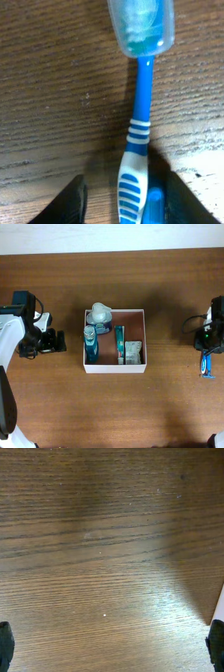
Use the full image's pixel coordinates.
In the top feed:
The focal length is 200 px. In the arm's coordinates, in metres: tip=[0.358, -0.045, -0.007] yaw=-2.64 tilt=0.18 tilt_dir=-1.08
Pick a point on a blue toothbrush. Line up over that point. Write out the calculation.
Blue toothbrush: at (138, 124)
Spot straight below the gripper: (116, 185)
Error right in the picture ≈ 0.010 m
Error up in the picture ≈ 0.031 m
Picture right, in the arm's axes = (cos(yaw), sin(yaw)) = (cos(-2.64), sin(-2.64)) = (-0.877, -0.481)
Picture up, in the arm's axes = (-sin(yaw), cos(yaw)) = (0.481, -0.877)
Move = error right × picture right + error up × picture up = 0.010 × (-0.877, -0.481) + 0.031 × (0.481, -0.877) = (0.006, -0.032) m
New position = tip + move = (0.358, -0.045) + (0.006, -0.032) = (0.364, -0.077) m
Distance to move = √(0.006² + (-0.032)²) = 0.033 m
Already lined up (within 0.02 m)? 0.033 ≥ 0.02, so no
